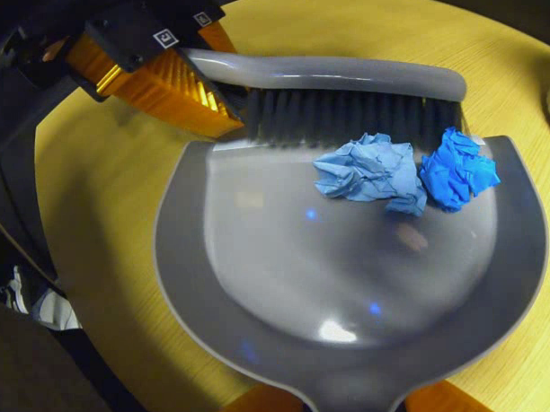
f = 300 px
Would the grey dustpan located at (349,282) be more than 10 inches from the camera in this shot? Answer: no
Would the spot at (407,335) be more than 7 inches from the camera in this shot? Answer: no
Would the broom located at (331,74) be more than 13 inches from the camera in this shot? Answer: no
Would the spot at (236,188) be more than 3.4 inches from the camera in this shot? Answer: yes
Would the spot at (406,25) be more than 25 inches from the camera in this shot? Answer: no
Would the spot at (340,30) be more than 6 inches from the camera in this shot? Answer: yes
